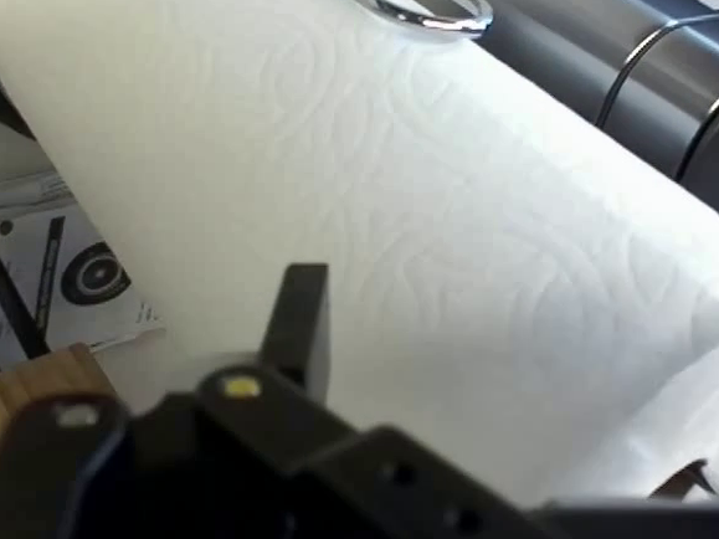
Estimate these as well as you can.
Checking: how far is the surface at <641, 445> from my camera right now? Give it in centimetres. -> 18.8 cm
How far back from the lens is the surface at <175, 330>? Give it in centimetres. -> 27.4 cm
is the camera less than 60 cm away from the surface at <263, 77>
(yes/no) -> Yes
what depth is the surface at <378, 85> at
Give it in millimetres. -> 238 mm
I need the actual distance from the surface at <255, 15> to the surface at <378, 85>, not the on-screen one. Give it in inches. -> 2.0 in
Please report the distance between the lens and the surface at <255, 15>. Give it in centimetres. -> 26.3 cm
